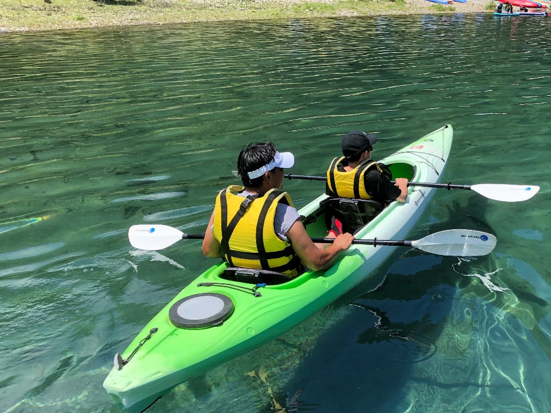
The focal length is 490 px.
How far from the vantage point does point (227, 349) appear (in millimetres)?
3416

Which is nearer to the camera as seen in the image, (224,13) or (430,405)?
(430,405)

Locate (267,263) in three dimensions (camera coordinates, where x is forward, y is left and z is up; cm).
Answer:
(373, 5, -43)

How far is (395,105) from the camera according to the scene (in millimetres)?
10796

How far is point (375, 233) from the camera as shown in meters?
4.75

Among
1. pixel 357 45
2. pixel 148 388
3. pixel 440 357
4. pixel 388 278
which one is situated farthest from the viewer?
pixel 357 45

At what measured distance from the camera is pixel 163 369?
3185 mm

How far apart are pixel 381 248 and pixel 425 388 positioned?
1535mm

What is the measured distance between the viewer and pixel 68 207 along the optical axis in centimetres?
657

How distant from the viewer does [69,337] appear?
4.21m

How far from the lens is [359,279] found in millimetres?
4541

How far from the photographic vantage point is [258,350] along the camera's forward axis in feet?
12.7

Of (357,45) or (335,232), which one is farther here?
(357,45)

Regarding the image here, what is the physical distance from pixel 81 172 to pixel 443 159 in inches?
210

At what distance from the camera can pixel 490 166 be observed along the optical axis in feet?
24.2

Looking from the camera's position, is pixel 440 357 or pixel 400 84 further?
pixel 400 84

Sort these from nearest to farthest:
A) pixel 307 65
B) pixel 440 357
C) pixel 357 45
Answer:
pixel 440 357 < pixel 307 65 < pixel 357 45

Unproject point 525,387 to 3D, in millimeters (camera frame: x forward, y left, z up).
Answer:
(3477, -1826, -1323)

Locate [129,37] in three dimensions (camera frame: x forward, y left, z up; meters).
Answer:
(22.02, 6.27, 7.34)

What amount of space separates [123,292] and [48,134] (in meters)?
5.87

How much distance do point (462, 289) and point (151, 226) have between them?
3.04m

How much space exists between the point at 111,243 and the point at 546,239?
4.90 meters

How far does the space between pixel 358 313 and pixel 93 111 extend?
28.5 feet
